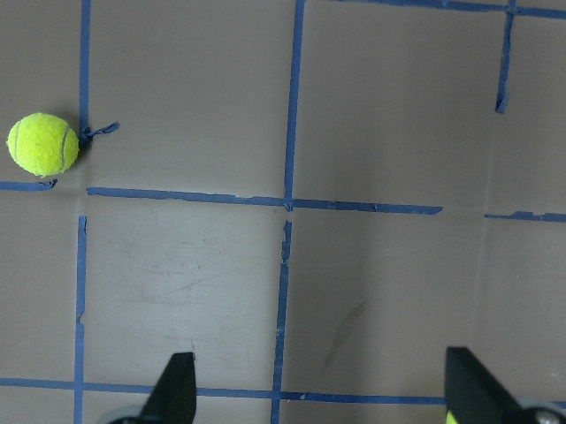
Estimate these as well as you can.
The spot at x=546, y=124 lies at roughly 48.5 centimetres from the camera.
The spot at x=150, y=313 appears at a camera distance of 49.2 centimetres.
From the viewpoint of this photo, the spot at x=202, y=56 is 46.6 centimetres away.
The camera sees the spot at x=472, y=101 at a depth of 48.0 centimetres.
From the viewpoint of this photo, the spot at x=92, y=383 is 49.8 centimetres away.
